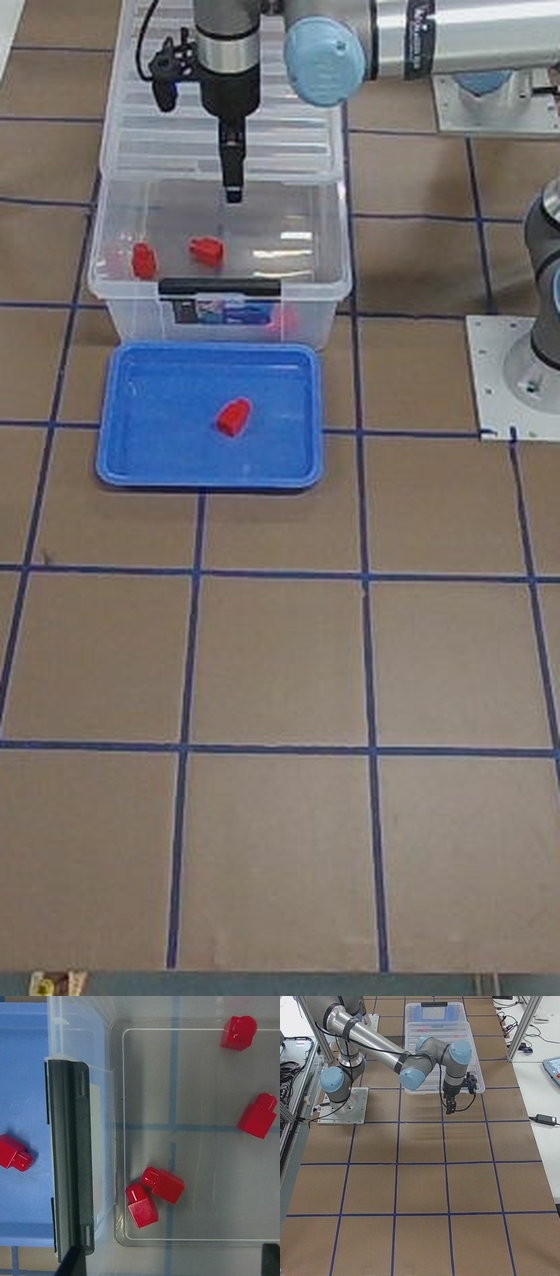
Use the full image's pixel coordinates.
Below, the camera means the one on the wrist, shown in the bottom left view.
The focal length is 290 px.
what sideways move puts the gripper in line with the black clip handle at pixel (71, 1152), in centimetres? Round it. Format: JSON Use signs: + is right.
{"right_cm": -8}
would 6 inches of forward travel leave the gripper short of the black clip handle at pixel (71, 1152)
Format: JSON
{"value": false}
